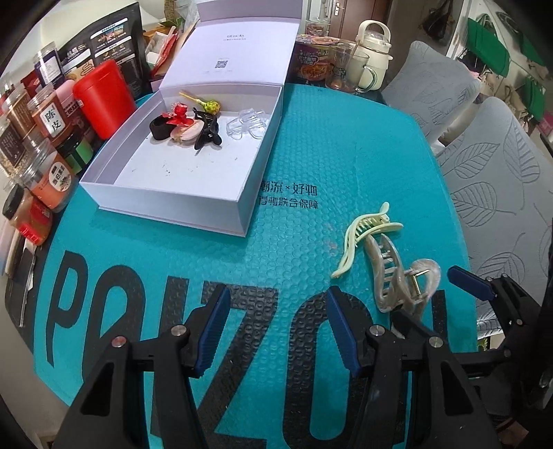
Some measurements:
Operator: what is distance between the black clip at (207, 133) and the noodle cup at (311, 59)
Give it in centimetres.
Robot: Approximately 32 centimetres
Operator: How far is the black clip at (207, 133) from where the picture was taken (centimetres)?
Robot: Approximately 26 centimetres
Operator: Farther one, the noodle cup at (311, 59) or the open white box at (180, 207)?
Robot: The noodle cup
